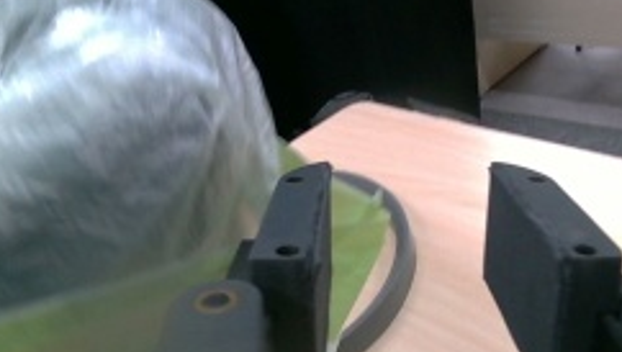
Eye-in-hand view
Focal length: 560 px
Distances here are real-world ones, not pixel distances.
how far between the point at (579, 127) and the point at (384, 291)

~1485 millimeters.

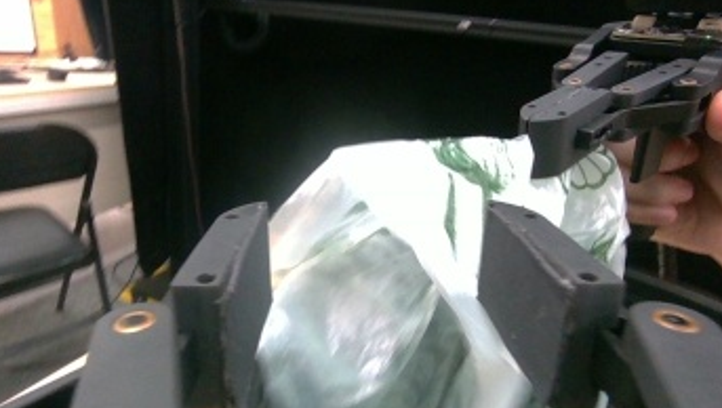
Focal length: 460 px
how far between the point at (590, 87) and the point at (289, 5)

~1299 millimeters.

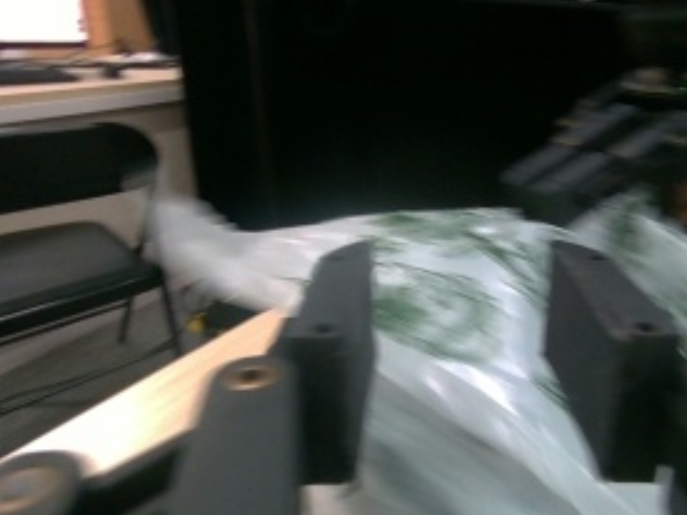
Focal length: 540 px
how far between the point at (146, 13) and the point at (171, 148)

~684 millimeters.

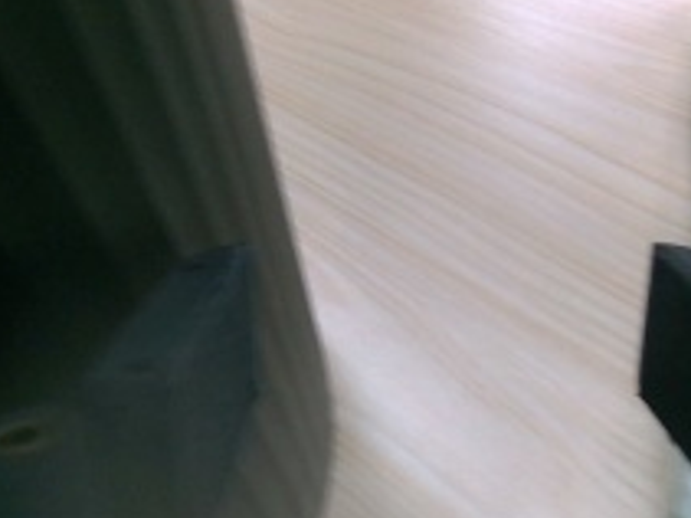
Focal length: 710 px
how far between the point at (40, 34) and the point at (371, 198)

~188 millimeters.

